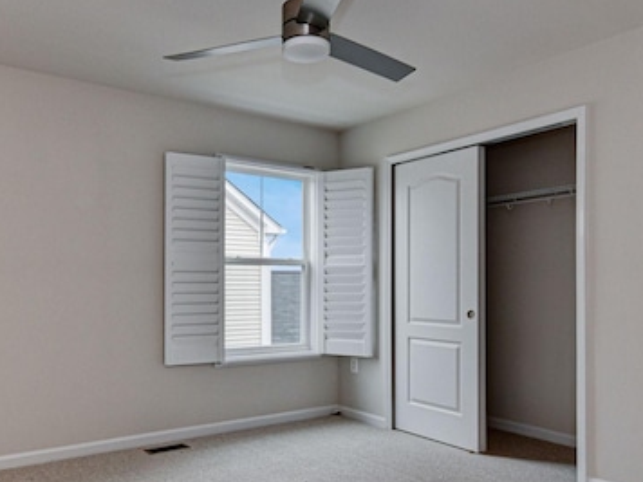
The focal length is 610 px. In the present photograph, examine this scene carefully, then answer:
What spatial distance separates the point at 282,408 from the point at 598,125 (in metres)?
2.96

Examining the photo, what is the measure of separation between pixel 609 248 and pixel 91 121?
3201 mm

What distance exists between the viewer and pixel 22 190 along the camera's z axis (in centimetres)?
360

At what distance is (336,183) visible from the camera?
16.2 feet

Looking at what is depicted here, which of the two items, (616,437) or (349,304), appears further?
(349,304)

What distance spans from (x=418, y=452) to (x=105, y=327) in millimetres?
2229

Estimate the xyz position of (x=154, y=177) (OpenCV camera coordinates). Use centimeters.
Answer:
(-117, -44, 417)

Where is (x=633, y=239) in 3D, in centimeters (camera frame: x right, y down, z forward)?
(161, 0, 327)

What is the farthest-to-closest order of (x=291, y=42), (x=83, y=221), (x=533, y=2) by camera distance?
1. (x=83, y=221)
2. (x=533, y=2)
3. (x=291, y=42)

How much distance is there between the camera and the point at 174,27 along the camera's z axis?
10.3 ft

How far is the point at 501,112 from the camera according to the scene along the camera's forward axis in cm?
398

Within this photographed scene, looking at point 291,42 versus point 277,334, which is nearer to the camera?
point 291,42

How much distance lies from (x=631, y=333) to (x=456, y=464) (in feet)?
4.24

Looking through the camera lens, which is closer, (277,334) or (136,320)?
(136,320)

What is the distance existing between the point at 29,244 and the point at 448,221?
2770 millimetres

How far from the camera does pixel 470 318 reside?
4.13m

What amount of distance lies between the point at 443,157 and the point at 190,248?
1.89m

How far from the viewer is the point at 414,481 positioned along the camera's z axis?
342cm

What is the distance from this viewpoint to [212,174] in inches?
171

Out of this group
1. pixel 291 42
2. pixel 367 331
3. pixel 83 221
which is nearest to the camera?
pixel 291 42

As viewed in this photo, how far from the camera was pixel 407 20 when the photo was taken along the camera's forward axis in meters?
3.15

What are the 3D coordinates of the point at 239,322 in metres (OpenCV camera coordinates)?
(-0.64, 0.63, 4.62)

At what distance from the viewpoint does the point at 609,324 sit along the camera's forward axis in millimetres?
3342
